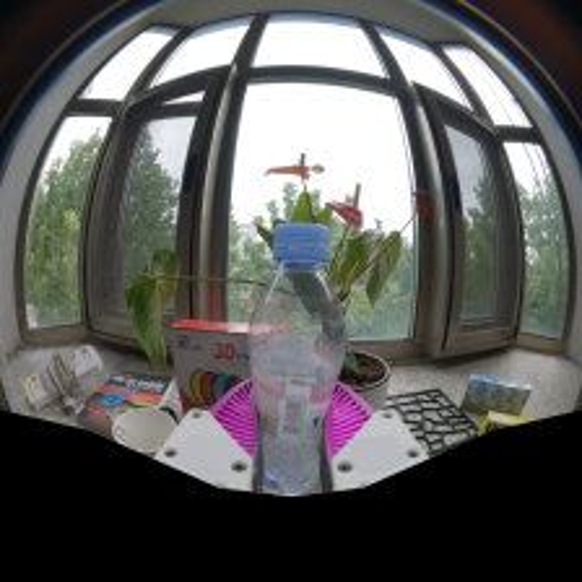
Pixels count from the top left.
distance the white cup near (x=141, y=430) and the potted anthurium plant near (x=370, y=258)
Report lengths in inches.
17.5 inches
